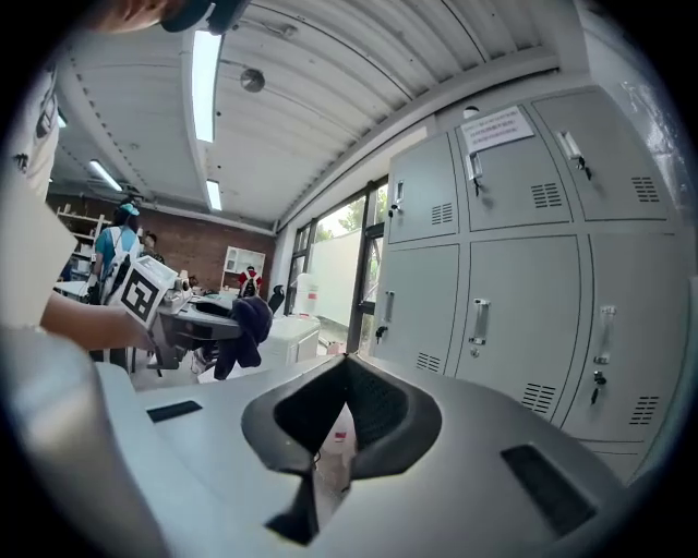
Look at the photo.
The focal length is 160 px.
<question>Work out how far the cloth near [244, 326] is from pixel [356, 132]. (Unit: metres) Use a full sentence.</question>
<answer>Measured in 3D, the distance from the cloth near [244, 326] to pixel [356, 132] is 2.13 m.</answer>
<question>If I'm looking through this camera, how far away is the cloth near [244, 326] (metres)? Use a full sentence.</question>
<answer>The cloth near [244, 326] appears at a camera distance of 0.22 m.</answer>
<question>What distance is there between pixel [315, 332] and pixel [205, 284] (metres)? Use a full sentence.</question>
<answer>The distance from pixel [315, 332] to pixel [205, 284] is 4.38 m.</answer>
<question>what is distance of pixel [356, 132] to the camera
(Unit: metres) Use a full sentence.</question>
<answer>The distance between the lens and pixel [356, 132] is 1.50 m.</answer>
